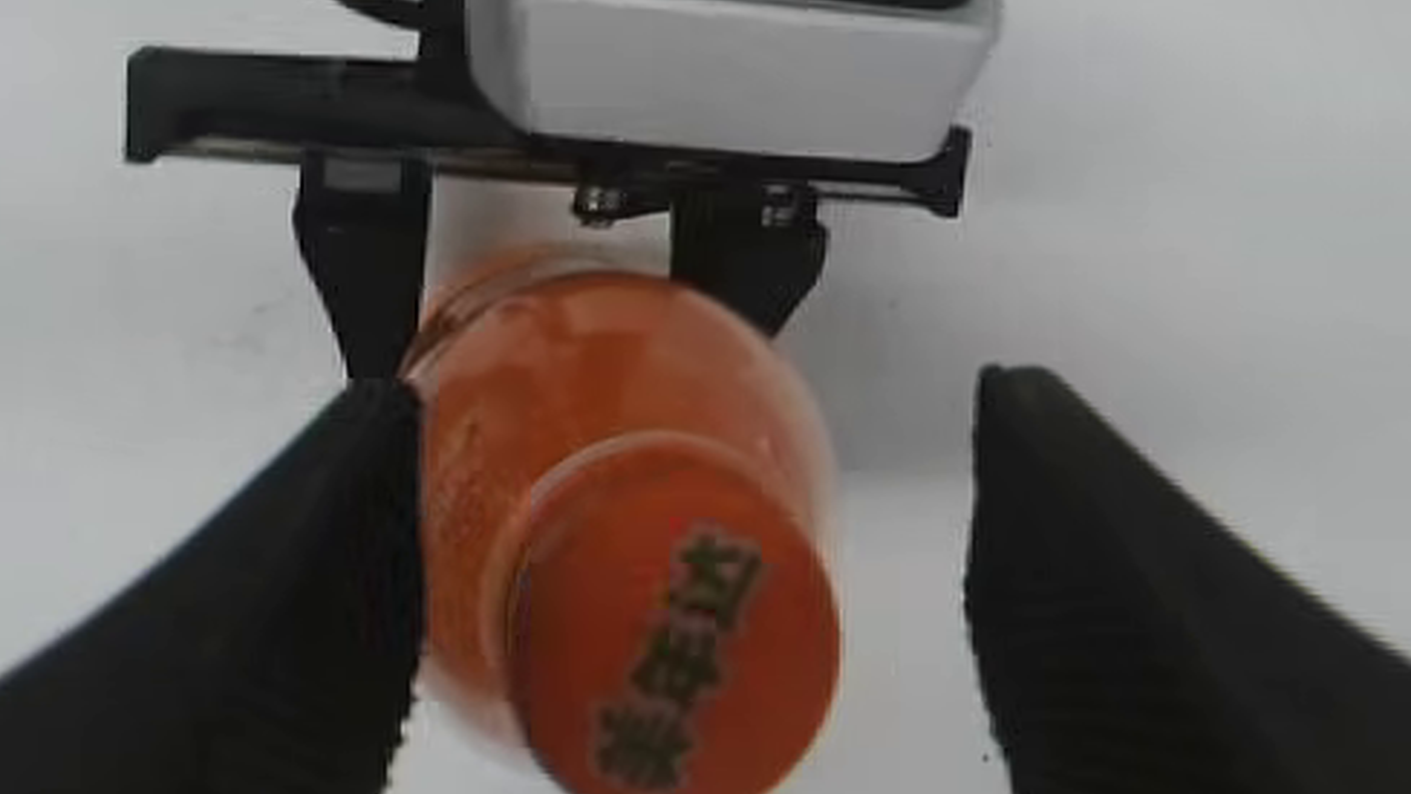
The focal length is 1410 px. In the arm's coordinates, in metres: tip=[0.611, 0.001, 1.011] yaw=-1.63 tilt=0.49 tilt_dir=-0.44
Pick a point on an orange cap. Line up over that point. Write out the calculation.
Orange cap: pixel (673, 607)
Spot straight below the gripper: (638, 430)
Offset right in the picture ≈ 0.003 m
Offset up in the picture ≈ -0.018 m
Picture right, in the arm's axes = (cos(yaw), sin(yaw)) = (cos(-1.63), sin(-1.63)) = (-0.059, -0.998)
Picture up, in the arm's axes = (-sin(yaw), cos(yaw)) = (0.998, -0.059)
Move = offset right · picture right + offset up · picture up = 0.003 · (-0.059, -0.998) + (-0.018) · (0.998, -0.059) = (-0.018, -0.002) m
New position = tip + move = (0.611, 0.001) + (-0.018, -0.002) = (0.593, -0.001) m
Distance to move = √((-0.018)² + (-0.002)²) = 0.018 m
Lined up before moving (within 0.02 m)? 0.018 < 0.02, so yes
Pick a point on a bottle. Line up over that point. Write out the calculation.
Bottle: pixel (693, 665)
Spot straight below the gripper: (638, 430)
Offset right in the picture ≈ 0.005 m
Offset up in the picture ≈ -0.024 m
Picture right, in the arm's axes = (cos(yaw), sin(yaw)) = (cos(-1.63), sin(-1.63)) = (-0.059, -0.998)
Picture up, in the arm's axes = (-sin(yaw), cos(yaw)) = (0.998, -0.059)
Move = offset right · picture right + offset up · picture up = 0.005 · (-0.059, -0.998) + (-0.024) · (0.998, -0.059) = (-0.024, -0.004) m
New position = tip + move = (0.611, 0.001) + (-0.024, -0.004) = (0.587, -0.003) m
Distance to move = √((-0.024)² + (-0.004)²) = 0.024 m
Lined up before moving (within 0.02 m)? 0.024 ≥ 0.02, so no
